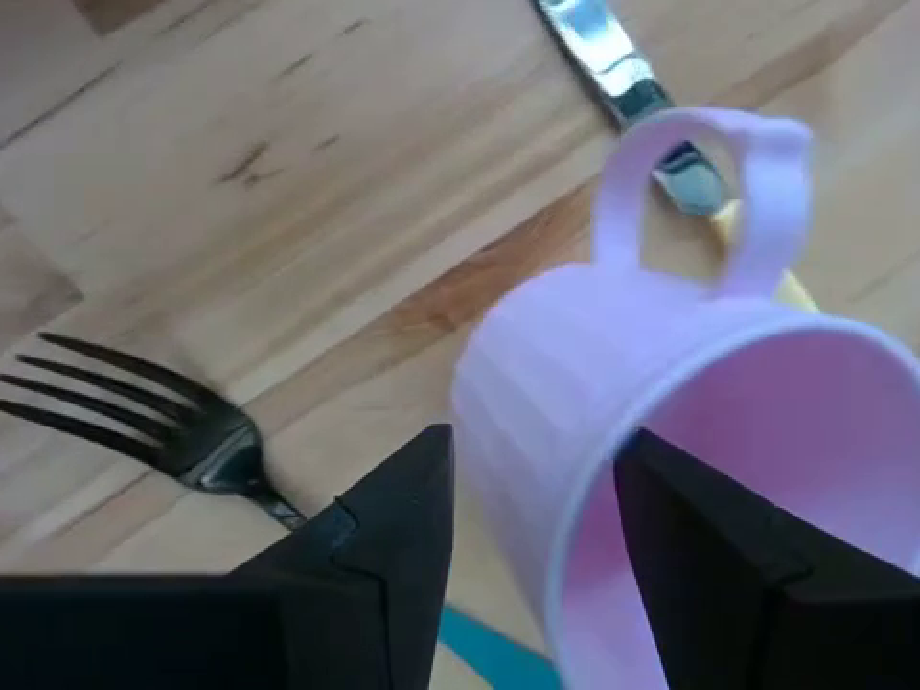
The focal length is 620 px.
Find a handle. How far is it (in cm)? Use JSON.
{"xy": [765, 142], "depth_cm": 10.0}
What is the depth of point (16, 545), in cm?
16.2
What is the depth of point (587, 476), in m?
0.093
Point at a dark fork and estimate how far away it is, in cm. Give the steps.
Position in the image: (200, 447)
Edges: (140, 459), (175, 372)
Apparent size = sqrt((175 - 140)^2 + (459 - 372)^2) = 94 px
Actual size: about 2.6 cm
Distance from the camera = focal length * actual size / apparent size = 620 * 2.6 / 94 = 17.1 cm
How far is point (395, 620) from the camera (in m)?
0.067
